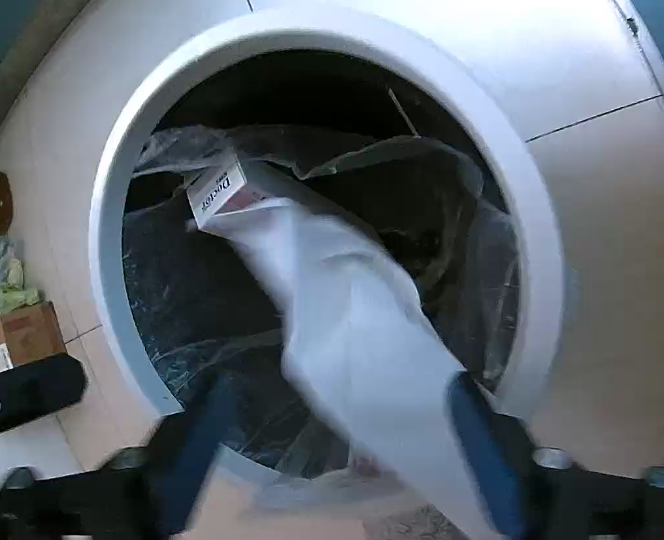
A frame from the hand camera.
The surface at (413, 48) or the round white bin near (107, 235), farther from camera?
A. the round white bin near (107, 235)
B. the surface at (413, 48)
A.
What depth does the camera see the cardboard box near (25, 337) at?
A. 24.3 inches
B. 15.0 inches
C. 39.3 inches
A.
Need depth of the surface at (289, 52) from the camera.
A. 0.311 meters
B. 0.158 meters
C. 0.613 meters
B.
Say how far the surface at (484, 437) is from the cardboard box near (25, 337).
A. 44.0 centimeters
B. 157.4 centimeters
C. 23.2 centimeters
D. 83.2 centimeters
D.
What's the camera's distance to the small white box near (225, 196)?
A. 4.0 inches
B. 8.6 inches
B.
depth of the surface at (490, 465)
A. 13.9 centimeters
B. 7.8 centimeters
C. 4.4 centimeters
B.
